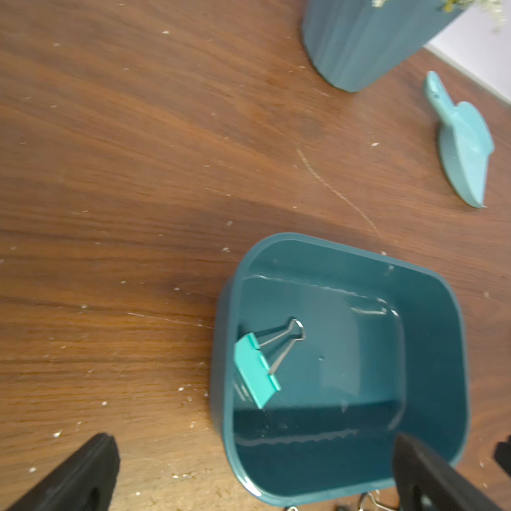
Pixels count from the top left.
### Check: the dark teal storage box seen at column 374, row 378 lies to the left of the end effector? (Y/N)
N

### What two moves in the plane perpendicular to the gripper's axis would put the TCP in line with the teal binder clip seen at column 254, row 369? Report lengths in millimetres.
In the end effector's frame, pointing the fingers straight at the teal binder clip seen at column 254, row 369 calls for a shift of 3 millimetres to the right and 83 millimetres down.

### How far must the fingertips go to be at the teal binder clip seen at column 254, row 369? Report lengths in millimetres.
Close to 139 millimetres.

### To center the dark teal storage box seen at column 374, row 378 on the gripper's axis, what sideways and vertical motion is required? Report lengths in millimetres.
Move the gripper 130 millimetres to the right and 141 millimetres down.

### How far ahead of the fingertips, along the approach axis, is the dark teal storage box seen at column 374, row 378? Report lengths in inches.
6 inches along the approach axis.

